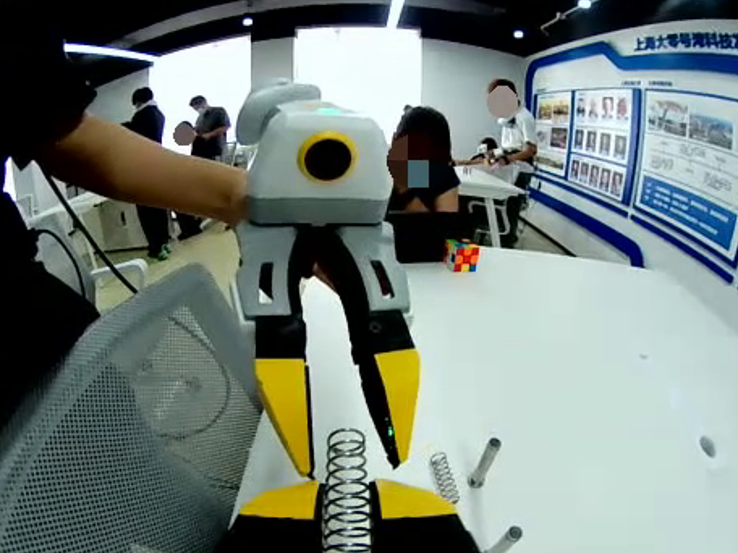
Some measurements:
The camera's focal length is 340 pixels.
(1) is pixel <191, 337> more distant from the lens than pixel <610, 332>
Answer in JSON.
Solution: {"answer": false}
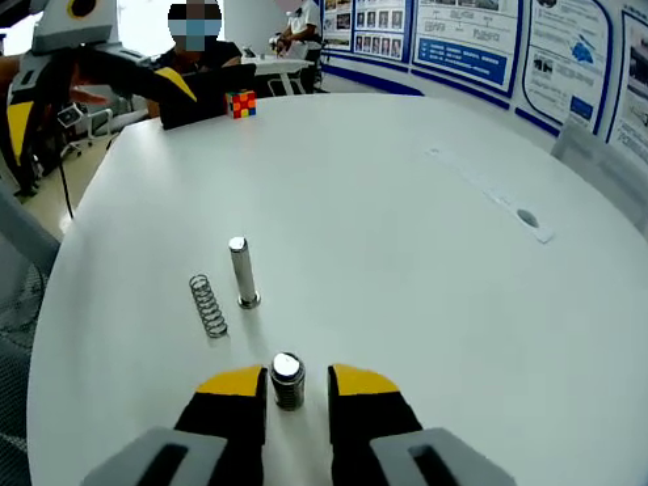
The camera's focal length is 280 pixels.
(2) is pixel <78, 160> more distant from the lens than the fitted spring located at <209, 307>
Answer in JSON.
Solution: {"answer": true}
